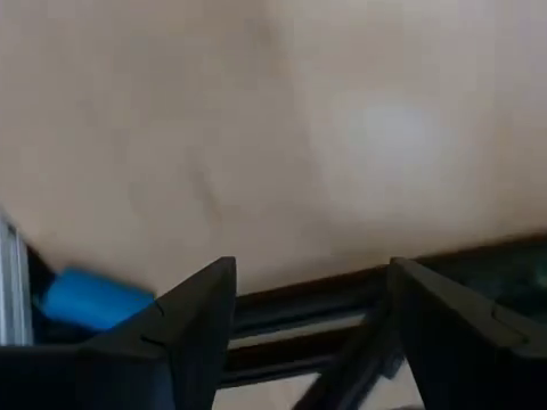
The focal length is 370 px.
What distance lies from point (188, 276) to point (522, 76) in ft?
0.720

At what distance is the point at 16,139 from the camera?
198mm

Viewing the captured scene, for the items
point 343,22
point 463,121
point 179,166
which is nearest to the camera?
point 343,22

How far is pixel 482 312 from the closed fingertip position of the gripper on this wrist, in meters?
0.049

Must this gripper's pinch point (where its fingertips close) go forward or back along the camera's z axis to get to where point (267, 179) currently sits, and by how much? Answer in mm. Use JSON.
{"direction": "forward", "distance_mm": 97}

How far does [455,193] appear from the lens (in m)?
0.206

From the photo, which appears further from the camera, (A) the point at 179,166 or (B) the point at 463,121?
(A) the point at 179,166

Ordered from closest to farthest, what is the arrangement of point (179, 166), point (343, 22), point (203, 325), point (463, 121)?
point (203, 325), point (343, 22), point (463, 121), point (179, 166)

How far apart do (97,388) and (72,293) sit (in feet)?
0.738

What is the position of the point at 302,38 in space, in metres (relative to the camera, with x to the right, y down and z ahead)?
(0.013, -0.075, 0.166)

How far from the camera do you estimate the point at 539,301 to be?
0.737 feet

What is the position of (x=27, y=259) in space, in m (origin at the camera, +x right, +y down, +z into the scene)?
(-0.156, 0.034, 0.235)

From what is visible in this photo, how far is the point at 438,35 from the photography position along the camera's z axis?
163mm

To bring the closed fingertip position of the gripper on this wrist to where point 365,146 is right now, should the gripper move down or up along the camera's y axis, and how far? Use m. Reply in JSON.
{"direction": "up", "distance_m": 0.050}

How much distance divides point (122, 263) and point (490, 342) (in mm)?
230

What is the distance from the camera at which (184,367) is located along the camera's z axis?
0.063 meters

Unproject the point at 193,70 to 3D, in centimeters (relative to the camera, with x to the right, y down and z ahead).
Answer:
(-3.8, -6.4, 17.5)

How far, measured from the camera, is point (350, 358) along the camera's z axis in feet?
0.728

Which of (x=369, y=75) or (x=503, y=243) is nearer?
(x=369, y=75)

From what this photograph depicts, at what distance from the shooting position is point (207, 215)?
0.726ft

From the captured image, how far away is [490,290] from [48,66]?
0.270 metres

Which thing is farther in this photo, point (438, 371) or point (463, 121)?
point (463, 121)

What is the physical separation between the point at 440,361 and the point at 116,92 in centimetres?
17.8

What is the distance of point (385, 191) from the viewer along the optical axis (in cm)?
20.8

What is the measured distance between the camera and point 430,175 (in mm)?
201

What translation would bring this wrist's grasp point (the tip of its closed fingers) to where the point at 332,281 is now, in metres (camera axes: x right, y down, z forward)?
(0.027, 0.031, 0.134)

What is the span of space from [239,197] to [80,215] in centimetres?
9.9
